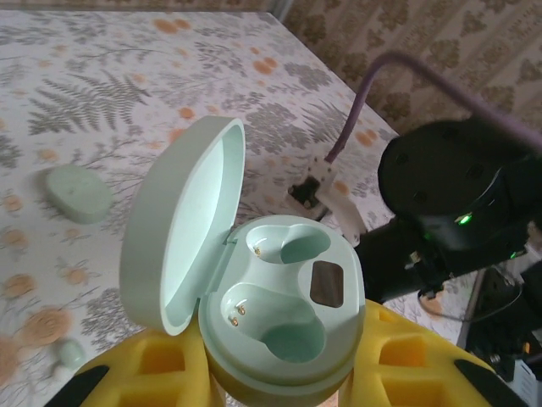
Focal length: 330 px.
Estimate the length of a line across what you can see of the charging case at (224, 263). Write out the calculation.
Actual span ~ 5.6 cm
Opposite edges: (146, 175), (335, 389)
Apparent span = sqrt((335 - 146)**2 + (389 - 175)**2) = 286 px
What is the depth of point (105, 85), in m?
0.417
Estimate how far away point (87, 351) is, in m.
0.251
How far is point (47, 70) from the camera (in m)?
0.388
